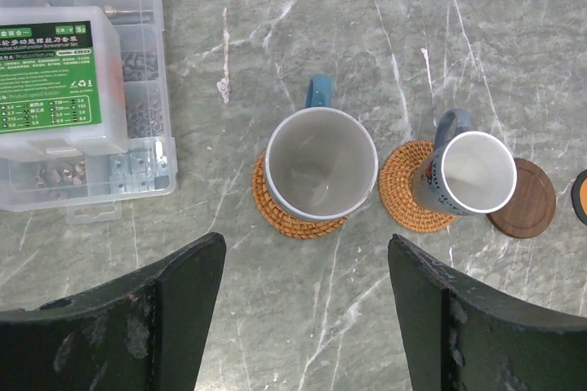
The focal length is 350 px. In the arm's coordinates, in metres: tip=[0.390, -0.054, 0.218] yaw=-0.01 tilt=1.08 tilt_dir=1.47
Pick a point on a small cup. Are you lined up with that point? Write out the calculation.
Small cup: pixel (468, 173)
Going straight down, the gripper lands at: (276, 253)
Gap right in the picture ≈ 0.175 m
Gap up in the picture ≈ 0.077 m
Picture right, in the arm's axes = (cos(yaw), sin(yaw)) = (cos(-0.01), sin(-0.01)) = (1.000, -0.010)
Picture up, in the arm's axes = (-sin(yaw), cos(yaw)) = (0.010, 1.000)
Move = gap right · picture right + gap up · picture up = 0.175 · (1.000, -0.010) + 0.077 · (0.010, 1.000) = (0.176, 0.075) m
Target = tip + move = (0.390, -0.054) + (0.176, 0.075) = (0.566, 0.021) m
Distance to move = √(0.176² + 0.075²) = 0.191 m
Lined up (within 0.02 m)? 0.191 ≥ 0.02, so no
